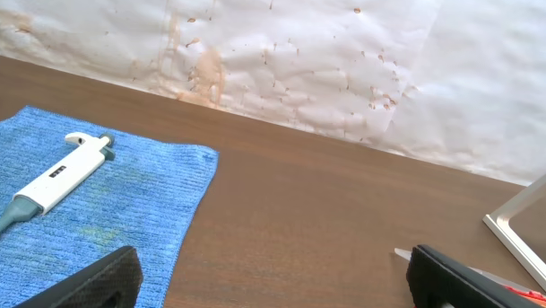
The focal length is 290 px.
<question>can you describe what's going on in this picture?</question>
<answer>a brown tabletop has a blue cloth on the left with a white and grey pipette lying on it. a wrinkled white sheet with brownish stains hangs behind, and part of a pale metal-looking frame shows on the right. two dark gripper fingers poke in from the bottom edge.</answer>
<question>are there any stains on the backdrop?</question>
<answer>yes, brownish ones</answer>
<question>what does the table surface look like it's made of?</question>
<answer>wood, or something wood-like</answer>
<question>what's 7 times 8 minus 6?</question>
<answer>7 times 8 minus 6 is 50.</answer>
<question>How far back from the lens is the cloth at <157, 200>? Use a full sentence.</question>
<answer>The distance from the camera to the cloth at <157, 200> is 33.3cm.</answer>
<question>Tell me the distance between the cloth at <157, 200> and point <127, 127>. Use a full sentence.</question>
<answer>The direct distance between the cloth at <157, 200> and point <127, 127> works out to 18.1cm.</answer>
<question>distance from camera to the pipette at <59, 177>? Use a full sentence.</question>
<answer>Judging by eye, the pipette at <59, 177> is 30.0cm from the camera.</answer>
